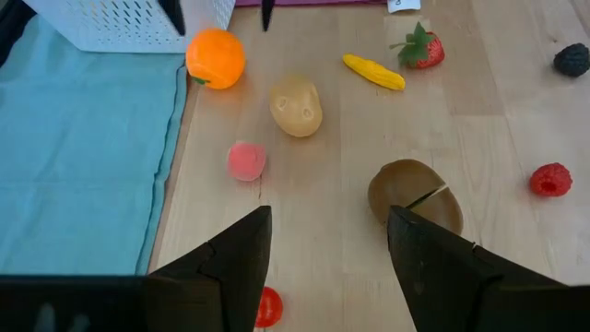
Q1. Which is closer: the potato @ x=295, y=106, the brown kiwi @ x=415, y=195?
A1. That's the brown kiwi.

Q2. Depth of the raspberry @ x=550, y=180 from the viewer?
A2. 21.0 cm or so.

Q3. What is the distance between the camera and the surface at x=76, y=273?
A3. It's roughly 22.2 cm from the lens.

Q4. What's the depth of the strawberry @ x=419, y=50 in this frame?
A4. It's roughly 26.1 cm from the lens.

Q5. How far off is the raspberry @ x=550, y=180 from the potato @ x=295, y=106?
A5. Estimated: 19.2 cm.

